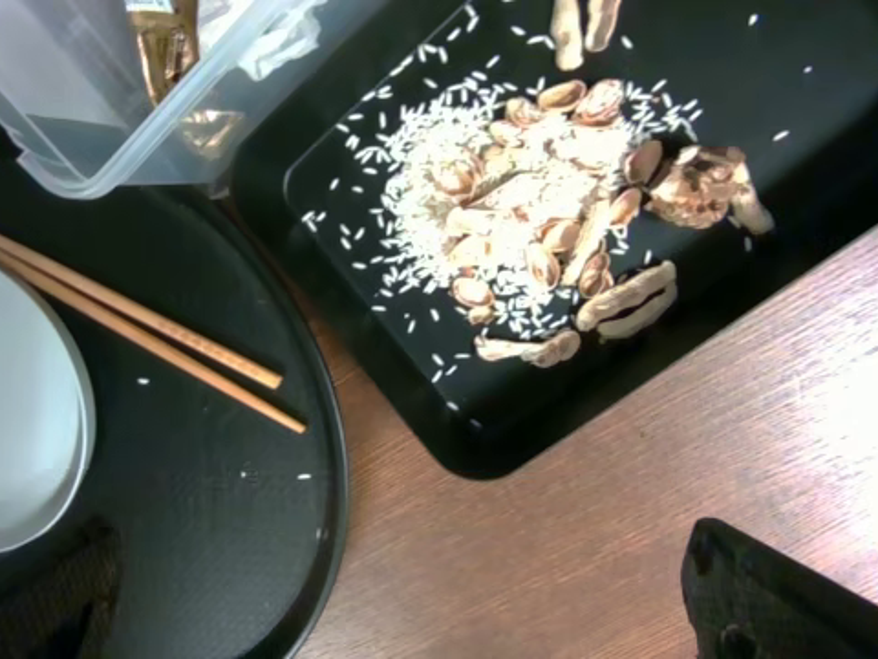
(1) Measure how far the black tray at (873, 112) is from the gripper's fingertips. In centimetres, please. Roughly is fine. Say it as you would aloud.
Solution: Twenty-eight centimetres
